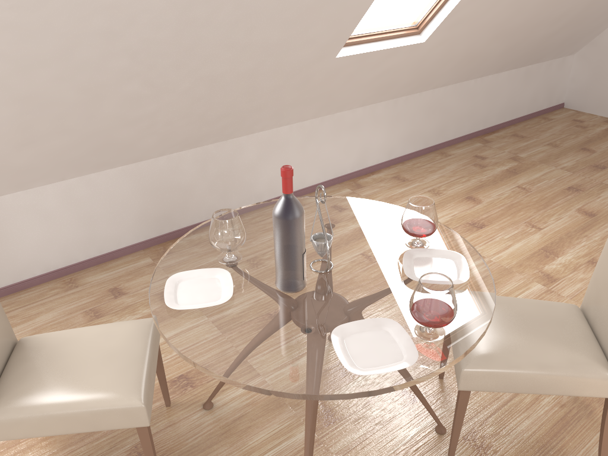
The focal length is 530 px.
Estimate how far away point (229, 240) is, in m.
1.85
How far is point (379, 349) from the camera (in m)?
1.50
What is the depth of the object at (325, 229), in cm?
181.3
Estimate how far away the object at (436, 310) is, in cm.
153.3
